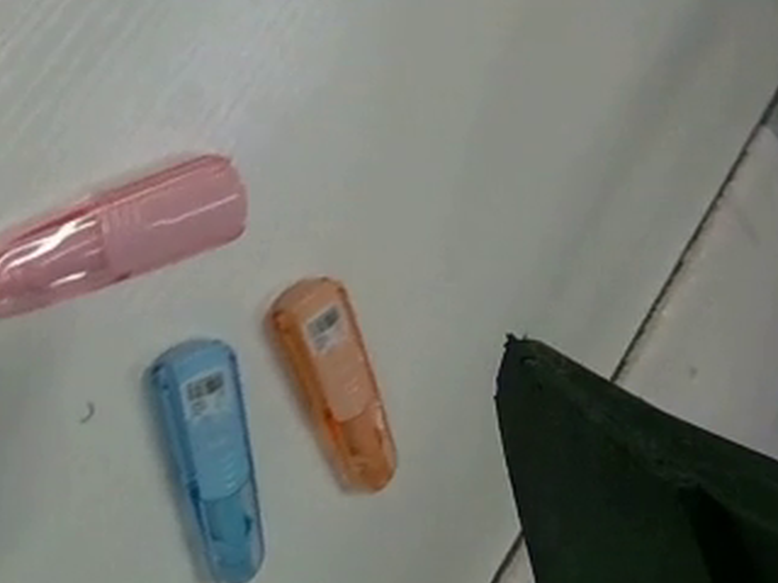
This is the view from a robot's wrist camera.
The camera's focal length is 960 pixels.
Question: If a tool sweeps the pink cap seen at column 139, row 227 rightward in the camera image, does the pink cap seen at column 139, row 227 get closer to the orange capsule seen at column 312, row 314?
Answer: yes

Question: Which is horizontally closer to the left edge of the image, the pink cap seen at column 139, row 227 or the orange capsule seen at column 312, row 314?
Answer: the pink cap

